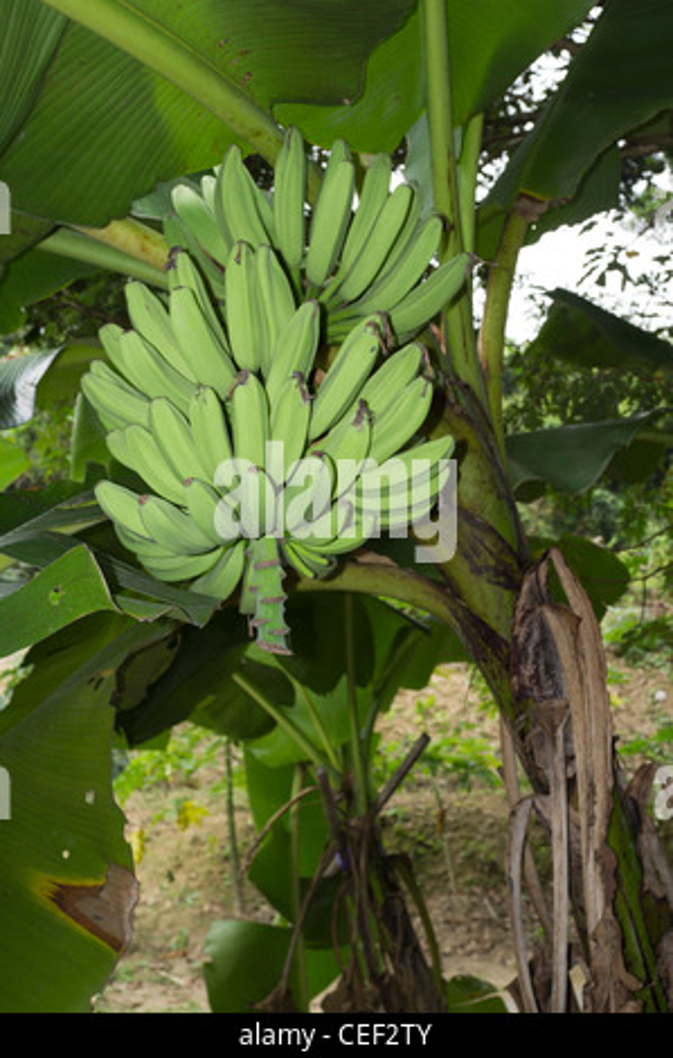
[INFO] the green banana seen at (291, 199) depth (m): 1.37
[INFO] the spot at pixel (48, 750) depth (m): 1.54
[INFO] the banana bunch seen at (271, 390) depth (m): 1.30
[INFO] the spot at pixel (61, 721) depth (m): 1.55
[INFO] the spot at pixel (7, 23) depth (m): 1.33
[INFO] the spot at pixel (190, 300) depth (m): 1.29
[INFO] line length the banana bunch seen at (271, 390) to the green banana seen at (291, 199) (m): 0.21
